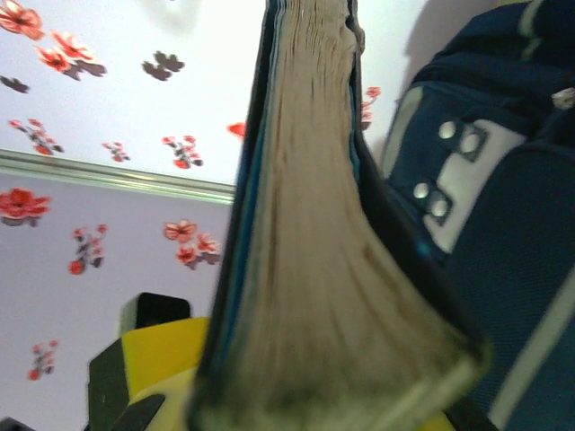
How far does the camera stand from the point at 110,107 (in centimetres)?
61.2

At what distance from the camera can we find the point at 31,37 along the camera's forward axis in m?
0.496

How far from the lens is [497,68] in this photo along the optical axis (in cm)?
27.3

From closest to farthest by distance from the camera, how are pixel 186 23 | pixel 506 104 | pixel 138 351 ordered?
pixel 138 351, pixel 506 104, pixel 186 23

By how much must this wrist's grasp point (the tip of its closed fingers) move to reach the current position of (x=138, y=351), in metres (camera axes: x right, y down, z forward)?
(-0.072, 0.026, 0.068)

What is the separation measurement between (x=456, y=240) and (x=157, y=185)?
676mm

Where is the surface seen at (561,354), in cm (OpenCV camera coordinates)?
(13.5, 6.9, 17.2)

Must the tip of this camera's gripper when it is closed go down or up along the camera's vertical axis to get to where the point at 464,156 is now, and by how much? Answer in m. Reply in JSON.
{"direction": "up", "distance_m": 0.085}

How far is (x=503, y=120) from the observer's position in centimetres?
24.7

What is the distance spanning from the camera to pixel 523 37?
0.262 m

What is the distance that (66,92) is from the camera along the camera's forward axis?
0.587 m

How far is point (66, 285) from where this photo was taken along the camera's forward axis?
0.675 m

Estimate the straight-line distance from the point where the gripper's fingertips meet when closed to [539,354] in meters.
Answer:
0.164

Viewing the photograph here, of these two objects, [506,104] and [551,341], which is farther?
[506,104]

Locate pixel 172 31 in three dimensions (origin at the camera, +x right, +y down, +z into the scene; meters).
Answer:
(-0.158, -0.249, 0.469)

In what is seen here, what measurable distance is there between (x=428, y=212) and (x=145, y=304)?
250 mm

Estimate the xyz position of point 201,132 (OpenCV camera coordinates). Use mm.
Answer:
(-165, -156, 651)

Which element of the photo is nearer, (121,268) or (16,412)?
(16,412)

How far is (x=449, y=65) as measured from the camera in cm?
33.3

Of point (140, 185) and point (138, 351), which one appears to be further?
point (140, 185)

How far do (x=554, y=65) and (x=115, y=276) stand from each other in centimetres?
74.3

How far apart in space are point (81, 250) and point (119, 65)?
0.390 meters

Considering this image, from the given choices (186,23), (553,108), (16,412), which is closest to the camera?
(553,108)

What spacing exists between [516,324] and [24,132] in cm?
85.9

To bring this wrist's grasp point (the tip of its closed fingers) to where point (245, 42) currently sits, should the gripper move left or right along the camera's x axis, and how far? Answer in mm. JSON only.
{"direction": "left", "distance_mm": 62}

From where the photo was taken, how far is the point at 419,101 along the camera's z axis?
0.366 metres

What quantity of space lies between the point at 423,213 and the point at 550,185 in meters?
0.142
